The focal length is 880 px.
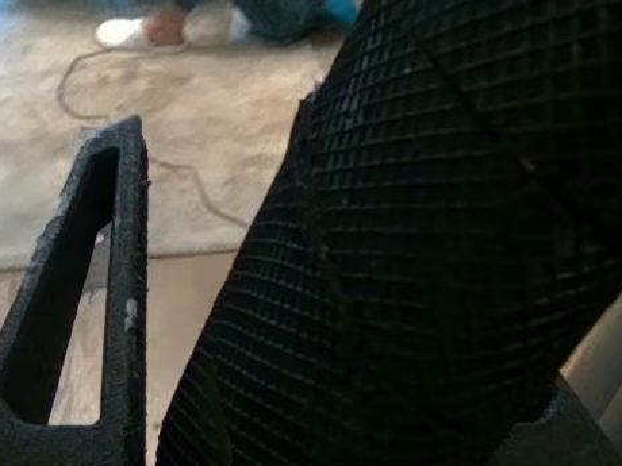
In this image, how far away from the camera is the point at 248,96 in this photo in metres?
2.33

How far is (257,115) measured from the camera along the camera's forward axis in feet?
7.42

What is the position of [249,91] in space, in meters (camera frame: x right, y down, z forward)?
(-0.171, -0.382, 2.348)

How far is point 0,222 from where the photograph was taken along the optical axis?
1905 mm

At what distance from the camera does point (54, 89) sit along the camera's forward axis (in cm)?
231.4

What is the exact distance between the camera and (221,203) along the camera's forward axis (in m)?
1.99

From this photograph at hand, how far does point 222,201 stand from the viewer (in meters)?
2.00

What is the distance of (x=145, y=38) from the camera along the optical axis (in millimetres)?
2466

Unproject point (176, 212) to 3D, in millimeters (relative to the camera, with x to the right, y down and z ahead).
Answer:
(-308, -46, 1957)

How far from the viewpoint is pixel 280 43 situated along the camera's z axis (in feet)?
8.33

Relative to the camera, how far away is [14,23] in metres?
2.57

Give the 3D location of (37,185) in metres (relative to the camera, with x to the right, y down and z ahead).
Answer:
(-0.650, -0.111, 2.001)
